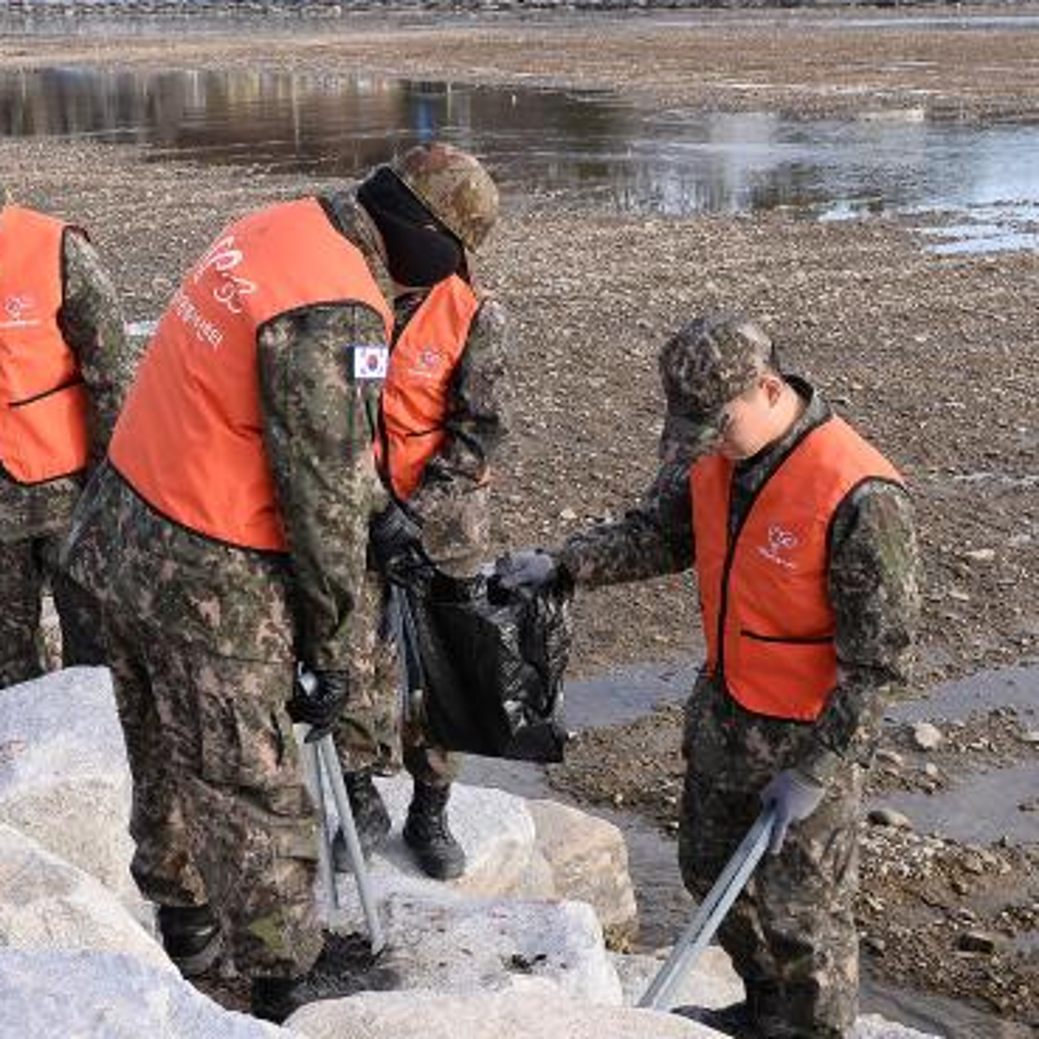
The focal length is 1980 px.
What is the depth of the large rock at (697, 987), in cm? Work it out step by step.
Edge pixels: (619, 983), (739, 979)
Real size ≈ 31.8 cm
Apparent size = √((739 - 619)² + (983 - 979)²) = 120 px
Depth = focal length × real size / apparent size = 1980 × 31.8 / 120 = 524.7 cm
